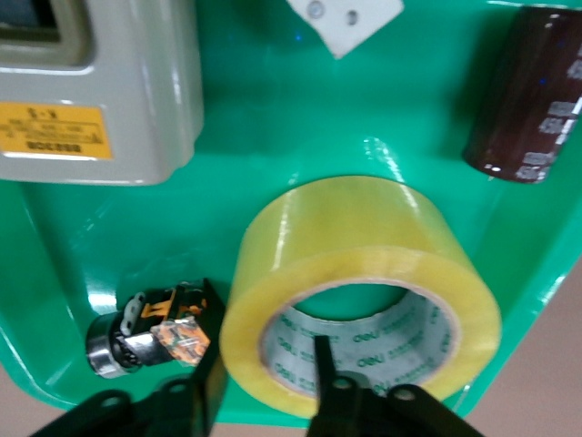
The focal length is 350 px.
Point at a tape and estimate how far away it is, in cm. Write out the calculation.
Position in the image: (334, 234)
Edges: (227, 310), (477, 275)
Span in the image = √((477 - 227)² + (310 - 275)²) = 252 px
Physical span ≈ 8.8 cm
Distance from the camera = focal length × physical span / span in the image = 350 × 8.8 / 252 = 12.2 cm
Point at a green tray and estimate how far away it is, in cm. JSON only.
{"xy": [296, 116], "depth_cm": 13.7}
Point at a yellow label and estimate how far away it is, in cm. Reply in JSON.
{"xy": [33, 127], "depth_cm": 9.1}
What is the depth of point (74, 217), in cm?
16.7
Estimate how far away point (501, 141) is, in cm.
11.8
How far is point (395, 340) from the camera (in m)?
0.179
